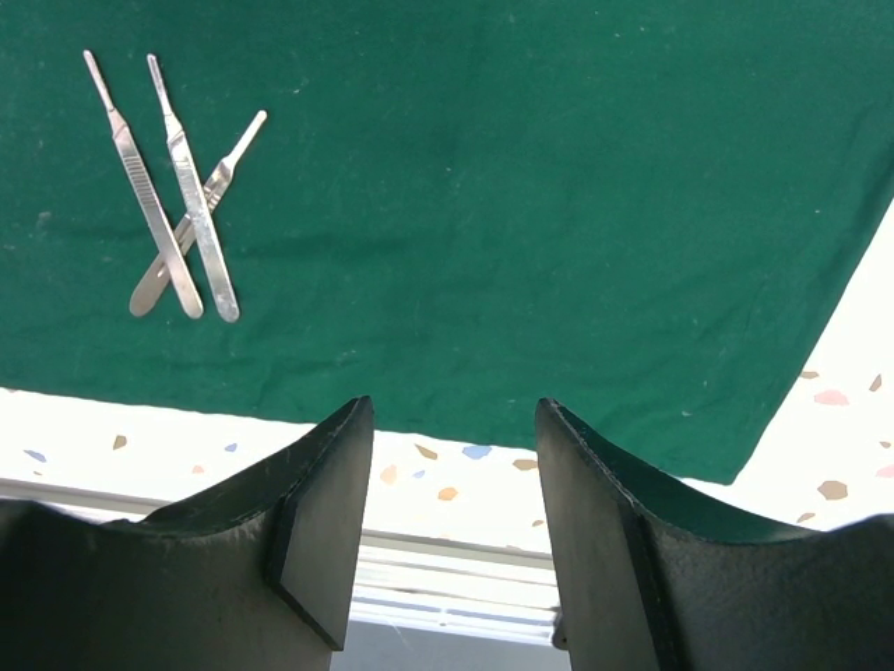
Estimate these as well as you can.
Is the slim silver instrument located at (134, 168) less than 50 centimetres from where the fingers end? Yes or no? yes
